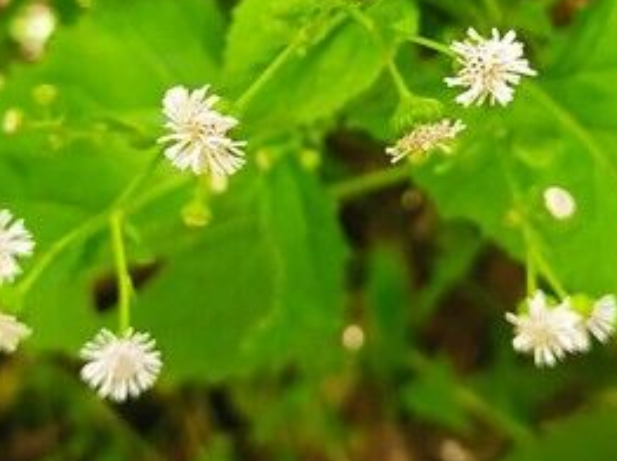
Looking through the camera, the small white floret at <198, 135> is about 22.8 cm away.
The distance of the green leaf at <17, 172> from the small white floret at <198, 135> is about 4.5 cm.
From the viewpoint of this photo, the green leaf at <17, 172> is 26.7 cm away.
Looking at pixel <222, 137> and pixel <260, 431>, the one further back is pixel <260, 431>.
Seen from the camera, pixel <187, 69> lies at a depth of 27.8 cm.
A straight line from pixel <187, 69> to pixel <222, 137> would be 5.0 cm long.
